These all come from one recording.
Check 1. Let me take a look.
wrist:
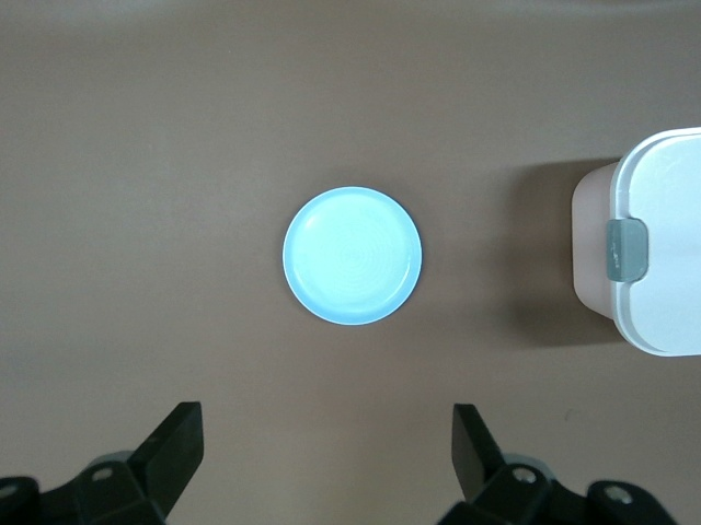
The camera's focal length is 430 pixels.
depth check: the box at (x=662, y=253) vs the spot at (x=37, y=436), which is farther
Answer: That's the spot at (x=37, y=436).
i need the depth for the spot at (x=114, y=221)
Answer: Close to 58.2cm.
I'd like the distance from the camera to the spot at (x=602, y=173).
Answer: Roughly 49.5cm from the viewpoint.
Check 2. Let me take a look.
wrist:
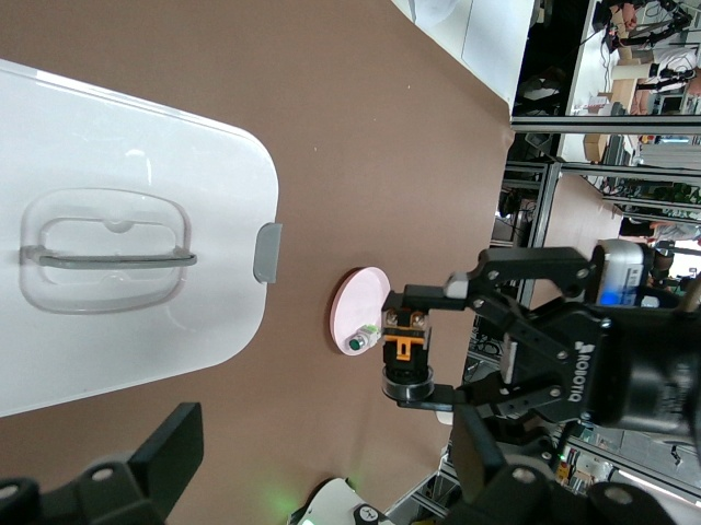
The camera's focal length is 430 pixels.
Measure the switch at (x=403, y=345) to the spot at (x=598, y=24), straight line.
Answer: That's roughly 214.6cm.
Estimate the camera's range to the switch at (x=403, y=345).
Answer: Around 27.3cm.
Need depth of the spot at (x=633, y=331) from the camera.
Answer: About 22.6cm.
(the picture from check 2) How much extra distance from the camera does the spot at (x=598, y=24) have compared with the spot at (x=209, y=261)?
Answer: It's 141.2cm farther away.
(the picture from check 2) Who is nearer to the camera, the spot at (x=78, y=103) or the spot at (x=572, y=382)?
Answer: The closer one is the spot at (x=572, y=382).
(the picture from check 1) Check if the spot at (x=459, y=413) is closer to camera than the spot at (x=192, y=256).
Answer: Yes.
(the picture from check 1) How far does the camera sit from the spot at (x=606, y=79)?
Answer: Around 56.8cm.
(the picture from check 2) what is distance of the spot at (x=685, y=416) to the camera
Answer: The depth is 21.1cm.
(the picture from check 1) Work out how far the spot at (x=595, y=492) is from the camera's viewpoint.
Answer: 9.7cm, roughly.
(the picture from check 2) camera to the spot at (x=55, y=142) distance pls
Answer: The camera is 28.5cm from the spot at (x=55, y=142).
